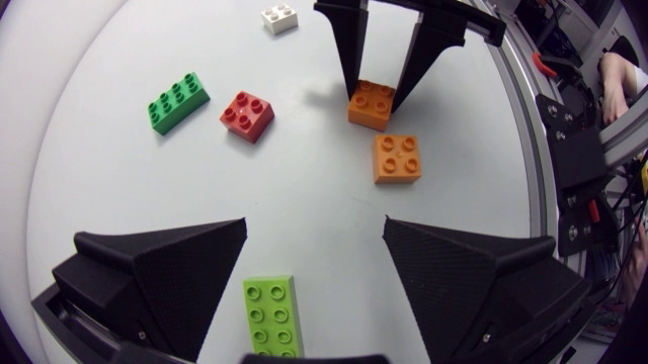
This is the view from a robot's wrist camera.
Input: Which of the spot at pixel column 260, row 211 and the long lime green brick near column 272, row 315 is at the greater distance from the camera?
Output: The spot at pixel column 260, row 211
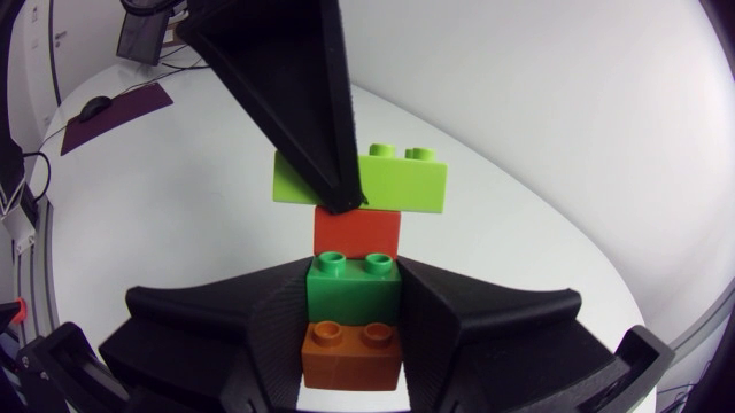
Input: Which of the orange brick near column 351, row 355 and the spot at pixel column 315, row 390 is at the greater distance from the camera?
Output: The spot at pixel column 315, row 390
